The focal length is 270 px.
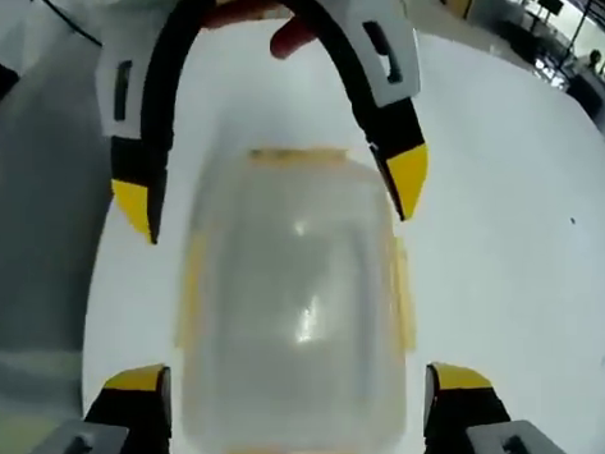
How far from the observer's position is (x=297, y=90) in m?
0.314

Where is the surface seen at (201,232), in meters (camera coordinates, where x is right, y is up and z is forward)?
(-0.087, -0.004, 0.224)

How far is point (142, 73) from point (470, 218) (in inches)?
10.98

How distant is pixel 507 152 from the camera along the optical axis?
28.5 cm

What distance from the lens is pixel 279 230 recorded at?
22.5 cm

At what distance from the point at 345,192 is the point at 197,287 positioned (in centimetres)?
15.2

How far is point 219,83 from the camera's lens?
325mm

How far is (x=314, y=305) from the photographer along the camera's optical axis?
19.7cm

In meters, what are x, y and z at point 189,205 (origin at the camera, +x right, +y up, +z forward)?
(-0.104, 0.021, 0.236)

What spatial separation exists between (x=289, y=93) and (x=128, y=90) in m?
0.269

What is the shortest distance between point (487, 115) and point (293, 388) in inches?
17.29

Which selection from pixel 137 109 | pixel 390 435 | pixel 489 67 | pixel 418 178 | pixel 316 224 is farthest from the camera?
pixel 489 67

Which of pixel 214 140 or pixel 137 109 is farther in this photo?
pixel 214 140

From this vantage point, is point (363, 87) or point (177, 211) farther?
point (177, 211)

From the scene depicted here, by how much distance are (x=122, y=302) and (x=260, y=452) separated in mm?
169

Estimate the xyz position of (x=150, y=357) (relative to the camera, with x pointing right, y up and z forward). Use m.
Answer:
(-0.122, -0.103, 0.174)

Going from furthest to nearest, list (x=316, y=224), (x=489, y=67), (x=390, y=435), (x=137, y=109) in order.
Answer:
(x=489, y=67) → (x=316, y=224) → (x=390, y=435) → (x=137, y=109)

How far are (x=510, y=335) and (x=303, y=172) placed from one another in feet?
0.834

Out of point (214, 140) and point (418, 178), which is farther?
point (214, 140)

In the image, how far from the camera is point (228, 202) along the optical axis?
0.237 meters

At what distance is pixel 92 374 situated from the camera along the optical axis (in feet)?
0.526

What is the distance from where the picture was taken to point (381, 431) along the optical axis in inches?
5.98

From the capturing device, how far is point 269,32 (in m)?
0.413
